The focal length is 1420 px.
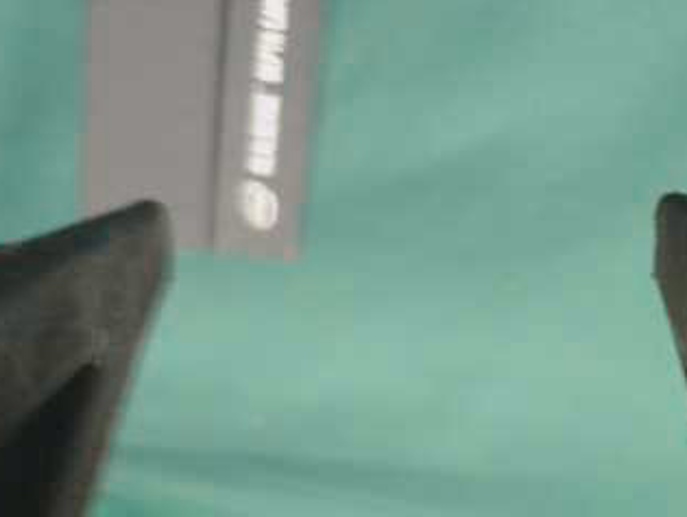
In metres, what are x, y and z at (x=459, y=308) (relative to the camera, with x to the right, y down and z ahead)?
(0.036, 0.016, 0.441)

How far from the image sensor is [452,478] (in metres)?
0.469

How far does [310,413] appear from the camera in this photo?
0.460 m

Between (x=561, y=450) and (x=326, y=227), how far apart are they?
0.109m

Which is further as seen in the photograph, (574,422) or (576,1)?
(574,422)

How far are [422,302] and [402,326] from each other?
1.0 centimetres

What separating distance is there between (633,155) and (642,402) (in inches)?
3.36

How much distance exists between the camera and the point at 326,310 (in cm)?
44.3

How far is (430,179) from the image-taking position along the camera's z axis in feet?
1.387

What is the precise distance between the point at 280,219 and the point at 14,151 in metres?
0.124

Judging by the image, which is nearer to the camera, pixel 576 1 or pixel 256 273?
pixel 576 1

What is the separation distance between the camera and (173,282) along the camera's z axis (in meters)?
0.441

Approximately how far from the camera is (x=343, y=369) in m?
0.452

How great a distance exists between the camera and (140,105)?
0.320 meters

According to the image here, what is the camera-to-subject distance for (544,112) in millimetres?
412

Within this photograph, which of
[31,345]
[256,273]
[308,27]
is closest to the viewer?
[31,345]

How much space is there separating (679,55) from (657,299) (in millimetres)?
79

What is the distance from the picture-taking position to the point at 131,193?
1.081 feet

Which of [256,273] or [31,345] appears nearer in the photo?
[31,345]

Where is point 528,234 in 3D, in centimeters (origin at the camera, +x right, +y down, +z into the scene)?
(5.6, -0.7, 42.9)

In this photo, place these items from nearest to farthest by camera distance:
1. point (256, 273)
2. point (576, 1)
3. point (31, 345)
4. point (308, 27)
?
point (31, 345)
point (308, 27)
point (576, 1)
point (256, 273)

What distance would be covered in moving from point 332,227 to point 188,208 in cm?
10.5

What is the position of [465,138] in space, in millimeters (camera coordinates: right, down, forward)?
(36, -35, 417)
